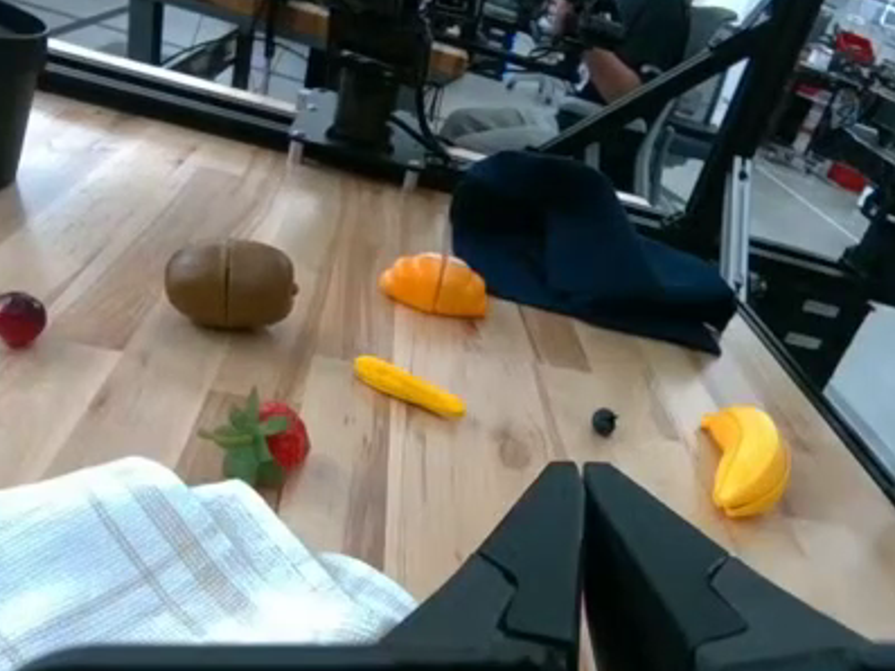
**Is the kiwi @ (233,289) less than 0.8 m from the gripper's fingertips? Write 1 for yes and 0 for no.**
1

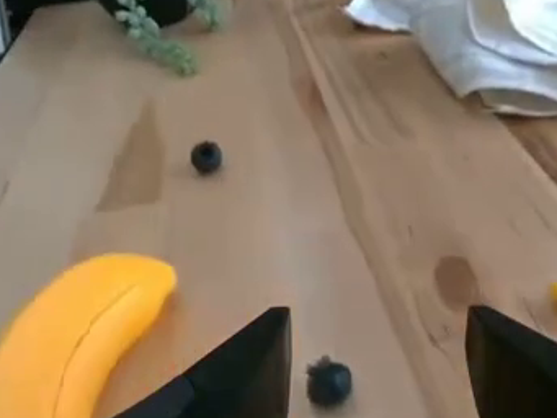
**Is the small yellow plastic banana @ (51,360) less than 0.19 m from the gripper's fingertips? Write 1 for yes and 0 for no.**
1

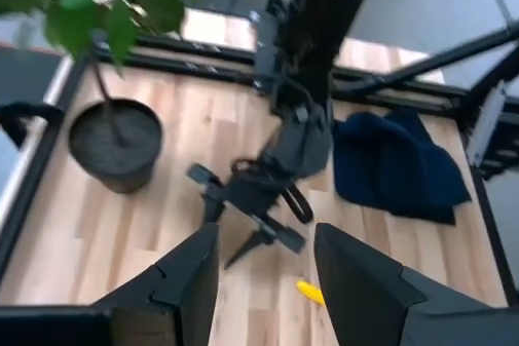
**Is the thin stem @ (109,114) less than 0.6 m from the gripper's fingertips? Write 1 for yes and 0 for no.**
1

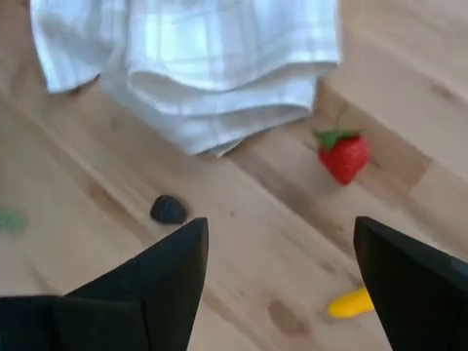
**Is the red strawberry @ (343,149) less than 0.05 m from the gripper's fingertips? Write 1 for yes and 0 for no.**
0

